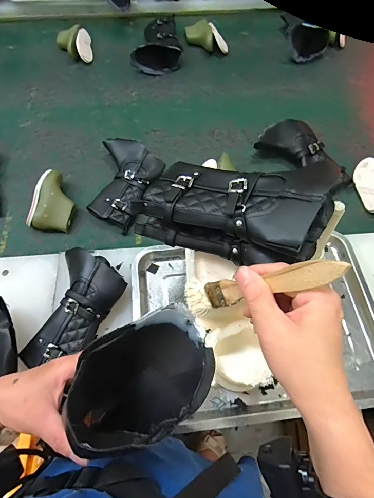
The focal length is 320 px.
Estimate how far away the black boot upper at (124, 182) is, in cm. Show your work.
Edge pixels: (140, 143), (97, 217)
True size ≈ 18.6 cm
Apparent size = √((140 - 97)² + (217 - 143)²) = 86 px
Distance from the camera = focal length · true size / apparent size = 320 · 18.6 / 86 = 69.2 cm
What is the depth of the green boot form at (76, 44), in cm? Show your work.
Edge pixels: (76, 24), (76, 60)
True size ≈ 10.4 cm
Apparent size = 60 - 24 = 36 px
Distance from the camera = focal length · true size / apparent size = 320 · 10.4 / 36 = 92.4 cm
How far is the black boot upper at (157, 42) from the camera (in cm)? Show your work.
Edge pixels: (156, 18), (156, 75)
True size ≈ 16.4 cm
Apparent size = 75 - 18 = 57 px
Distance from the camera = focal length · true size / apparent size = 320 · 16.4 / 57 = 92.1 cm
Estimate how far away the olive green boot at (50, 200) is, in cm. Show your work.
Edge pixels: (58, 171), (42, 230)
True size ≈ 12.7 cm
Apparent size = √((58 - 42)² + (230 - 171)²) = 61 px
Distance from the camera = focal length · true size / apparent size = 320 · 12.7 / 61 = 66.6 cm
